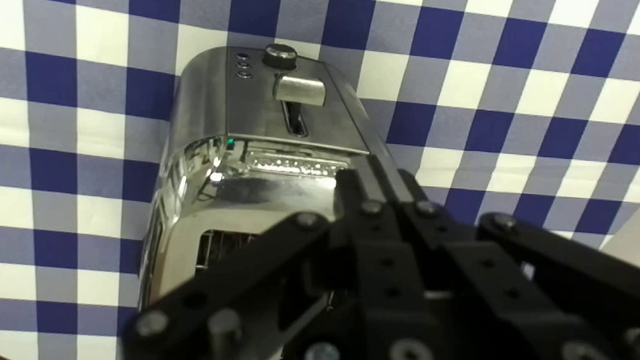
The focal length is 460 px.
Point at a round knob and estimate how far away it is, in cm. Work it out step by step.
Position in the image: (280, 57)
Opposite edges: (264, 54), (296, 59)
Span in the image = √((296 − 264)² + (59 − 54)²) = 32 px
True span ≈ 2.4 cm
Distance from the camera = focal length × true span / span in the image = 460 × 2.4 / 32 = 34.5 cm
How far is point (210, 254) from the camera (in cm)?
24.5
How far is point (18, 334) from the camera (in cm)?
48.0
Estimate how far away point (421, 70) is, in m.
0.41
